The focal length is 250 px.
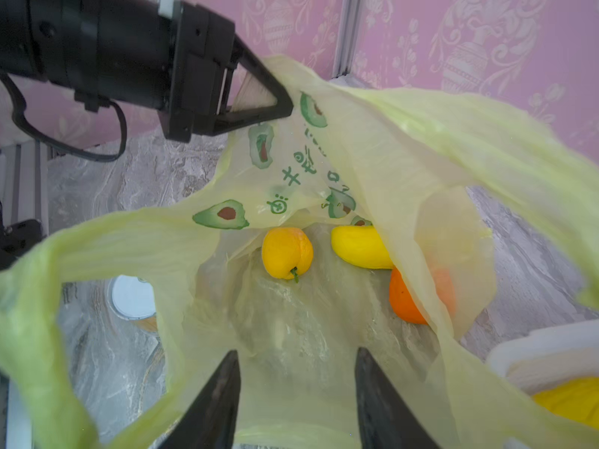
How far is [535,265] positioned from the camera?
0.376 metres

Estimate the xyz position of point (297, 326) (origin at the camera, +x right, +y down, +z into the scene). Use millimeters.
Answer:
(-3, 116, 310)

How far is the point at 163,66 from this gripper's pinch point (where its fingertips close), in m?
0.160

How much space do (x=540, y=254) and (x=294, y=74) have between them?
44.6 centimetres

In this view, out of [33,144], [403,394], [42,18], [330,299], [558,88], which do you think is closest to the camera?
[42,18]

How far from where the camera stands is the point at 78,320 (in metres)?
0.300

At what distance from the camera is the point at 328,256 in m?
0.368

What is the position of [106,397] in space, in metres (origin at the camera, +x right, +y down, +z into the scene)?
(-0.200, 0.167, 0.261)

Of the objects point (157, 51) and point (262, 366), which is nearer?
point (157, 51)

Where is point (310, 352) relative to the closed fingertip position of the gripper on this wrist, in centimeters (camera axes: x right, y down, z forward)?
(1.5, 9.0, 20.0)

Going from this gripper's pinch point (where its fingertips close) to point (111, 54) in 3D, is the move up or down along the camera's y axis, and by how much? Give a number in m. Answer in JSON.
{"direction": "up", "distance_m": 0.132}

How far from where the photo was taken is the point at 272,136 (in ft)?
0.727

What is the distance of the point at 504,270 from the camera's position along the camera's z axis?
0.369m

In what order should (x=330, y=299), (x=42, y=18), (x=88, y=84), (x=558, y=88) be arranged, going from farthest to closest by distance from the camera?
(x=558, y=88) > (x=330, y=299) > (x=88, y=84) > (x=42, y=18)

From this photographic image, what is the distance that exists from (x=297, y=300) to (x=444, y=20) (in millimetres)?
563

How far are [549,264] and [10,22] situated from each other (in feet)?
1.912

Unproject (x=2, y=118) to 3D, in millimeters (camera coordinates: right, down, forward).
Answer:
(-525, -175, 431)

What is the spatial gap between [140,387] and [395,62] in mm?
744

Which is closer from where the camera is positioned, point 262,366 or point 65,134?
point 262,366

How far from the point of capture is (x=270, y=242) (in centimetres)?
32.1

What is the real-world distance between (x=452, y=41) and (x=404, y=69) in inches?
4.61

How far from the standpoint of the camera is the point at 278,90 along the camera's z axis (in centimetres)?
19.6

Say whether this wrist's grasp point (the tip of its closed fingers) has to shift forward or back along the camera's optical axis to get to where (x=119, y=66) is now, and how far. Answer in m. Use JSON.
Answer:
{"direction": "forward", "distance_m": 0.037}

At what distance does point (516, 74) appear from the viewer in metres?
0.424

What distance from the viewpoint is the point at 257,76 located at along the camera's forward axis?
0.180 meters

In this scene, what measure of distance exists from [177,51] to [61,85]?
2.67 inches

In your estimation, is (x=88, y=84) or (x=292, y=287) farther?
(x=292, y=287)
